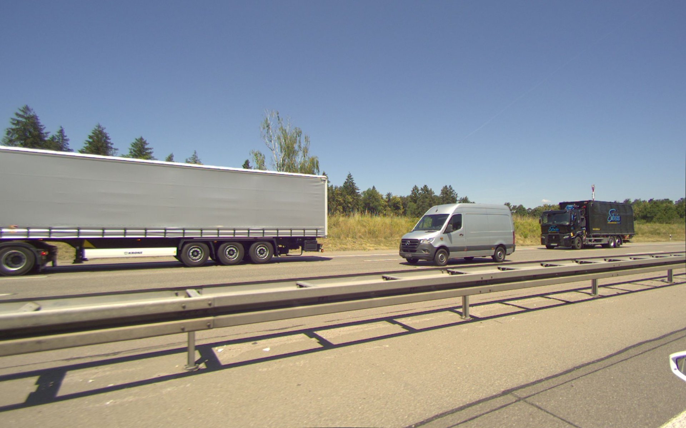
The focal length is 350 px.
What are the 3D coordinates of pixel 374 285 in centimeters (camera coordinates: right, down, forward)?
(35, 81, 425)

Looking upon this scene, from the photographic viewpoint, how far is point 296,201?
16380mm

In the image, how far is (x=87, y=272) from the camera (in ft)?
37.2

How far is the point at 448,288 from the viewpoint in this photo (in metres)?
4.88

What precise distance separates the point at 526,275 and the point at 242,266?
9.90 m

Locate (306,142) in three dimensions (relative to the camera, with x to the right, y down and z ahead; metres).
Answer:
(-5.28, -9.53, 47.13)

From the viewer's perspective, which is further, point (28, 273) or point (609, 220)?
point (609, 220)

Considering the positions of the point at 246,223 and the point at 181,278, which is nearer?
the point at 181,278

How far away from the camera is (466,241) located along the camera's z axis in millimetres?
15131

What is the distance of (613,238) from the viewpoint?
106ft

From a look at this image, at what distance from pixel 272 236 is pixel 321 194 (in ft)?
10.1

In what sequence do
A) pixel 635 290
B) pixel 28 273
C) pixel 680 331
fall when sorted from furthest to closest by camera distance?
pixel 28 273
pixel 635 290
pixel 680 331

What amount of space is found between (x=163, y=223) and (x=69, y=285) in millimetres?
5048

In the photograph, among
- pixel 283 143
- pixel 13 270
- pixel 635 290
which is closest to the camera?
pixel 635 290

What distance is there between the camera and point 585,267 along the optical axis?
693 centimetres

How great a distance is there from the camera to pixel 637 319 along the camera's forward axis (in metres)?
5.45

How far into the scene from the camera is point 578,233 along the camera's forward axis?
2933cm

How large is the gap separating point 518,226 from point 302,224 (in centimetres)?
1044

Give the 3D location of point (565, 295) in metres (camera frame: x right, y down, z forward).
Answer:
(4.41, 1.53, 7.05)

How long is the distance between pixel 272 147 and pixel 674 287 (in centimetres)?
4485

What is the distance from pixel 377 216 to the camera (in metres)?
32.9

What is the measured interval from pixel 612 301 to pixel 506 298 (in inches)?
77.8
